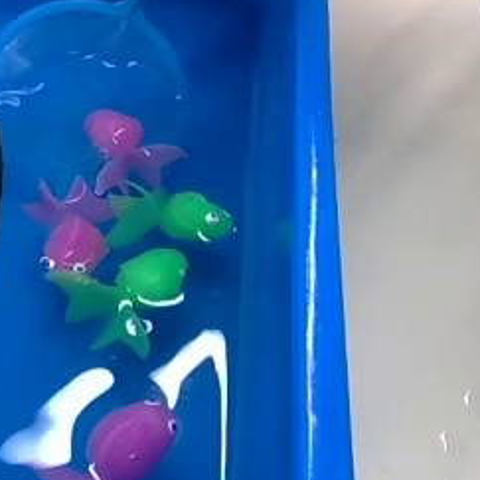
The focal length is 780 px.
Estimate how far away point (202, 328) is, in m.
0.234
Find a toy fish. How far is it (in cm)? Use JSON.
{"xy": [135, 435], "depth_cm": 19.4}
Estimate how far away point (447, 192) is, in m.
0.310
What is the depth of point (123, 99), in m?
0.297
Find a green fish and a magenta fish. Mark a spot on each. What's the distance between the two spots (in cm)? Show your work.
Green fish: at (153, 277), depth ≈ 23.2 cm
Magenta fish: at (78, 245), depth ≈ 23.6 cm
Offset in the image plane ≈ 2.5 cm
Depth offset = 23.6 - 23.2 = 0.4 cm
Total distance = sqrt(offset in the image plane^2 + depth offset^2) = sqrt(2.5^2 + 0.4^2) = 2.5 cm
